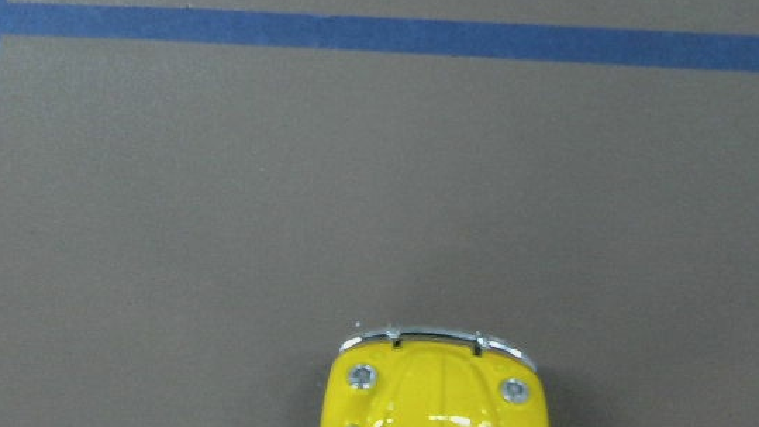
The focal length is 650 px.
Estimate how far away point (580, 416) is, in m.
0.166
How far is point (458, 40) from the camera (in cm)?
18.0
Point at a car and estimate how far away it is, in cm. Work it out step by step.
Pixel: (423, 399)
Opposite edges: (324, 401), (545, 401)
Size in the image = 545 − 324 = 221 px
Actual size ≈ 4.6 cm
Distance = focal length × actual size ÷ size in the image = 650 × 4.6 ÷ 221 = 13.5 cm
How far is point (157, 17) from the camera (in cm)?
18.9
